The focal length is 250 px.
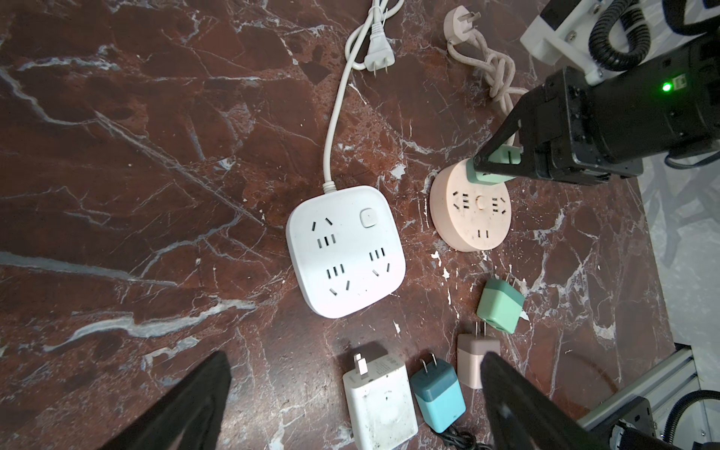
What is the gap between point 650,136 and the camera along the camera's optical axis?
0.517ft

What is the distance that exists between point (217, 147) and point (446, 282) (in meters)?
0.27

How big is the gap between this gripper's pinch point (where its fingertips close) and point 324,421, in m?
0.17

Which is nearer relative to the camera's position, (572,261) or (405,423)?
(405,423)

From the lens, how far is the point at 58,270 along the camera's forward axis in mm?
171

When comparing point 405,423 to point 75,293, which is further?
point 405,423

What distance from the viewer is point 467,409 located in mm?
285

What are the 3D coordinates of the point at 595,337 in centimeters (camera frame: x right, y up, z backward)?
(36.6, -16.3, -38.9)

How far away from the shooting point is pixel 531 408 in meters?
0.07

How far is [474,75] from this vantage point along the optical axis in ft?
1.16

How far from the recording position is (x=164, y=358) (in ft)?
0.61

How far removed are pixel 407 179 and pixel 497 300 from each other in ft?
0.54

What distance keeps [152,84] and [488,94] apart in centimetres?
39.2

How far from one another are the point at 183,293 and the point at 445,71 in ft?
1.23

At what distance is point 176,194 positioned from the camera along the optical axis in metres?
0.20

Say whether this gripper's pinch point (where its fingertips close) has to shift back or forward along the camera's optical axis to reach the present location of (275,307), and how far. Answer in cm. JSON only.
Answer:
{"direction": "forward", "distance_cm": 12.6}

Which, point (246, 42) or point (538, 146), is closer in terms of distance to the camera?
point (538, 146)

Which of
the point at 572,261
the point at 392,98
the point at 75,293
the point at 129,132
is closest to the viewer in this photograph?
the point at 75,293

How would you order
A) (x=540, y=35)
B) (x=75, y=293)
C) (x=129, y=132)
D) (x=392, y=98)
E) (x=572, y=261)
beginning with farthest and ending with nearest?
(x=572, y=261)
(x=392, y=98)
(x=540, y=35)
(x=129, y=132)
(x=75, y=293)

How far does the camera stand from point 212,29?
0.23 meters

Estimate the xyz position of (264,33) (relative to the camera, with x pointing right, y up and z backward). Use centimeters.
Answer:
(-9.2, 17.3, -24.6)

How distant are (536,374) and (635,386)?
241 mm

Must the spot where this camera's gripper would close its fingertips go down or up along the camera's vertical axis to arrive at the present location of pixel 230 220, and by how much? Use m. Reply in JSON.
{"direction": "up", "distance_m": 0.054}

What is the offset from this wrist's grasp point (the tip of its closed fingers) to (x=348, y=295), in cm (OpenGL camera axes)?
(-0.8, -0.6, -12.1)

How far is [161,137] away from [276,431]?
0.24 m

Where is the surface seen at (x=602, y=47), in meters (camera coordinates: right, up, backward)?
(0.165, 0.112, -0.171)

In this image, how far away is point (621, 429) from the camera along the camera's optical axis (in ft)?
1.17
